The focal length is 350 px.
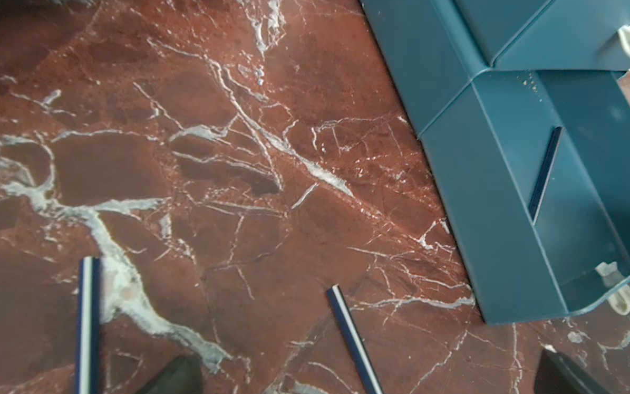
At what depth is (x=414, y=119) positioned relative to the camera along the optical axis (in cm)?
24.2

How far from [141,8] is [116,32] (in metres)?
0.023

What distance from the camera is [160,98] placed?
20.3 cm

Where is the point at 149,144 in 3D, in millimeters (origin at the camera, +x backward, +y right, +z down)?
(-193, -81, -26)

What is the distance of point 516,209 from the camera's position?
0.175 m

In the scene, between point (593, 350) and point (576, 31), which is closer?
point (576, 31)

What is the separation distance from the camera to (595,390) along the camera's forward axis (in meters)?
0.073

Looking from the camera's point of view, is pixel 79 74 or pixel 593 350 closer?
pixel 79 74

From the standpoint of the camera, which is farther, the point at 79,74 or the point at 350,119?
the point at 350,119

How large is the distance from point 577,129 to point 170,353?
352 mm

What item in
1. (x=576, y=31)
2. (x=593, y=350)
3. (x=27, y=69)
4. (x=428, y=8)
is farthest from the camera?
(x=593, y=350)

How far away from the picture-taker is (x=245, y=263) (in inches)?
7.27

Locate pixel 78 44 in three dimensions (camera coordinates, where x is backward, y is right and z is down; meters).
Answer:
(-0.201, -0.122, -0.076)

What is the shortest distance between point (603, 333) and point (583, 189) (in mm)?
115

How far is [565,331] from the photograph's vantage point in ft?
0.751

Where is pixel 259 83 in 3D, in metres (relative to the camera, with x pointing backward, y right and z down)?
(-0.227, -0.034, -0.068)

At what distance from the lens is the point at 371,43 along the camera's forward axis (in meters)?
0.276

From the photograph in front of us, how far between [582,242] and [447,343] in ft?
0.528

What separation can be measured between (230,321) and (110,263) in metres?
0.055

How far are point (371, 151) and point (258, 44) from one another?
10.1 centimetres

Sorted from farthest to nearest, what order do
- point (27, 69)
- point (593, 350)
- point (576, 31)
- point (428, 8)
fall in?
point (593, 350) > point (428, 8) > point (27, 69) > point (576, 31)

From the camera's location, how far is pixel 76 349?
15.5 cm

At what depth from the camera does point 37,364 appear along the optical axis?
0.495 feet
